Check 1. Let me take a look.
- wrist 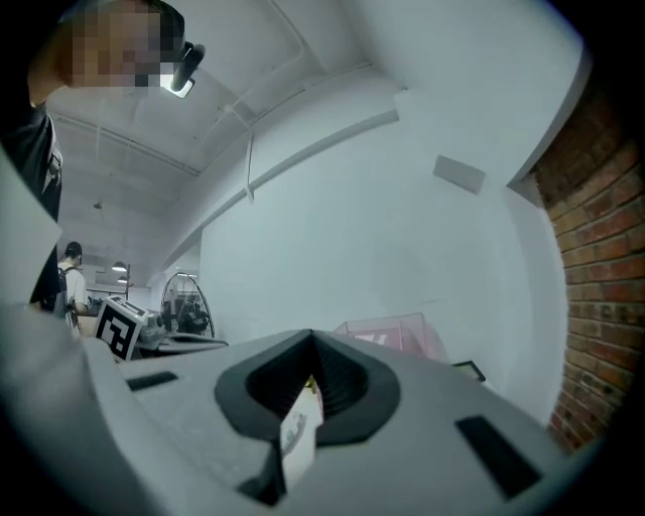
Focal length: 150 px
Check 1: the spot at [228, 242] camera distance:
48.1 inches.
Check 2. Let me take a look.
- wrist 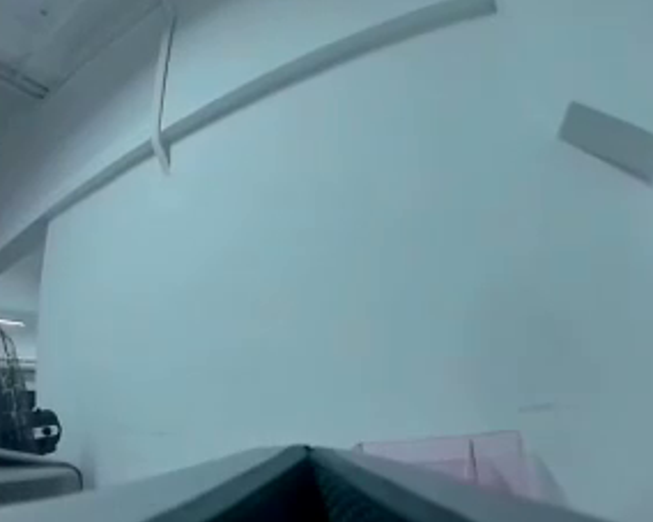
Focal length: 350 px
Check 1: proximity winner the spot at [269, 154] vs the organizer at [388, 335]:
The organizer at [388, 335].
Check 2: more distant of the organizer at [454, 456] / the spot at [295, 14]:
The spot at [295, 14].
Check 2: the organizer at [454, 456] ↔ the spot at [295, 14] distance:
53.3 inches.
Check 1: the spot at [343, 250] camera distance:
29.2 inches.
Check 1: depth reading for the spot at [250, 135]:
50.2 inches.
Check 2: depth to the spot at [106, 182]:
54.6 inches.
